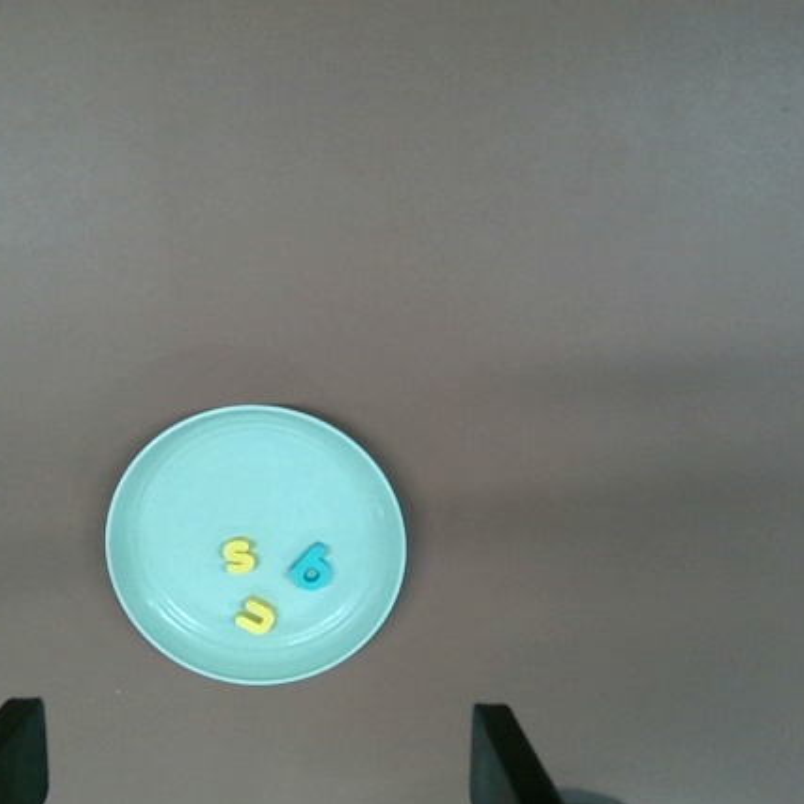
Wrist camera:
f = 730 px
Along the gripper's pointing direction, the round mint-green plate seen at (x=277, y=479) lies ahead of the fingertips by 12.9 in.
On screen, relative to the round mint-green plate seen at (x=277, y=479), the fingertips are lower.
